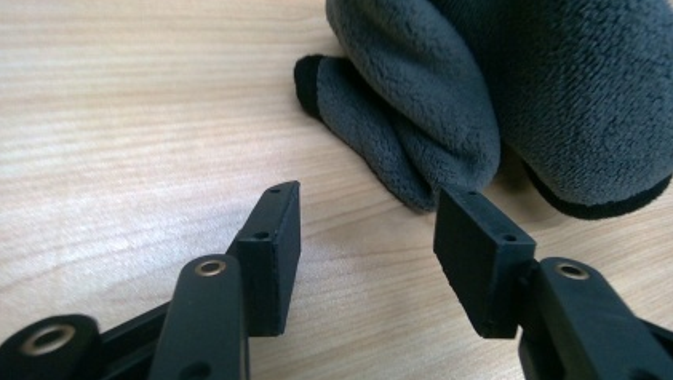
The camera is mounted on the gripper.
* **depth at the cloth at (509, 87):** 11.5cm
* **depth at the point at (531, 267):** 7.0cm
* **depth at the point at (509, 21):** 10.4cm
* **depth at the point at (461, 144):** 12.0cm
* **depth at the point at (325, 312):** 10.8cm
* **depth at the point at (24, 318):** 8.8cm
